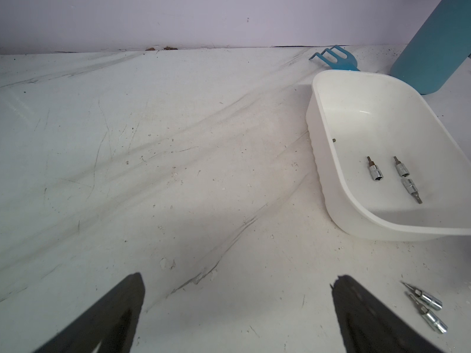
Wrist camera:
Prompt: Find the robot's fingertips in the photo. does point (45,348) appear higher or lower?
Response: Lower

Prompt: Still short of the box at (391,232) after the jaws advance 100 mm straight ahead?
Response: No

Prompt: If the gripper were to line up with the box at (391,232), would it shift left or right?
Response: right

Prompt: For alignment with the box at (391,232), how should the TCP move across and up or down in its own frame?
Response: 144 mm right and 45 mm down

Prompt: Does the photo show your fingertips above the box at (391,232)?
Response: No

